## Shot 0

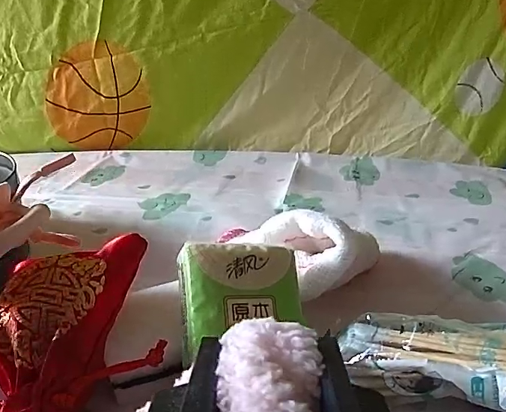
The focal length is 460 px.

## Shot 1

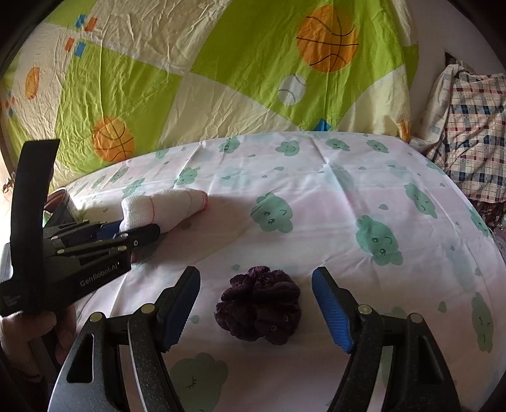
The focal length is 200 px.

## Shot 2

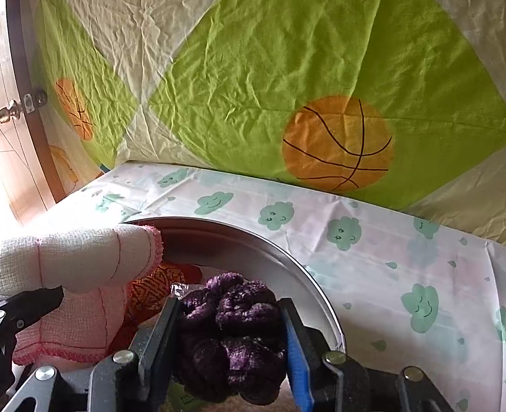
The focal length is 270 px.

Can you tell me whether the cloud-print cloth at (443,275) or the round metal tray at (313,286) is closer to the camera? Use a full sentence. Between the cloud-print cloth at (443,275) and the round metal tray at (313,286), the one that comes first in depth is the round metal tray.
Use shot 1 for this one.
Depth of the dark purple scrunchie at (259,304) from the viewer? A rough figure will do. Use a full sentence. The distance between the lens and the dark purple scrunchie at (259,304) is 11 cm.
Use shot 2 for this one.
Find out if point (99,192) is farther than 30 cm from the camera Yes.
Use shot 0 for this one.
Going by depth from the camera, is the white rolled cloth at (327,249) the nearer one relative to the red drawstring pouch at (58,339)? No.
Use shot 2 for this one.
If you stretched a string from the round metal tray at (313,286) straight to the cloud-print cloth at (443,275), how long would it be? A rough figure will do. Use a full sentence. The distance from the round metal tray at (313,286) to the cloud-print cloth at (443,275) is 20 cm.
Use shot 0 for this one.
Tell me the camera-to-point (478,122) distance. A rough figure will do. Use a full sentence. Relative to the camera, point (478,122) sits at a depth of 48 cm.
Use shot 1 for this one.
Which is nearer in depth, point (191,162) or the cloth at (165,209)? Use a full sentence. Measured from the camera, the closer of point (191,162) and the cloth at (165,209) is the cloth at (165,209).
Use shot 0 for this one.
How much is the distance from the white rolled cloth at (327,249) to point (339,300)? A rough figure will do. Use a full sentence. The Euclidean distance from the white rolled cloth at (327,249) to point (339,300) measures 6 cm.
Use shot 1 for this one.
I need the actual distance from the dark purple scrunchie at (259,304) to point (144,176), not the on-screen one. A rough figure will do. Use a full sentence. Measured point to point, the dark purple scrunchie at (259,304) and point (144,176) are 35 cm apart.
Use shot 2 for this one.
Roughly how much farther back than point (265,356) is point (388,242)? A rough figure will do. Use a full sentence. Subtracting the depth of point (265,356) from that of point (388,242) gives 21 cm.
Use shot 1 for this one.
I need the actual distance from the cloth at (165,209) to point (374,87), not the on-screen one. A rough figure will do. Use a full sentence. A string stretched from the cloth at (165,209) to point (374,87) would measure 45 cm.
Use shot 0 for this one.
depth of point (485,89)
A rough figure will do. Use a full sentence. Point (485,89) lies at roughly 47 cm from the camera.
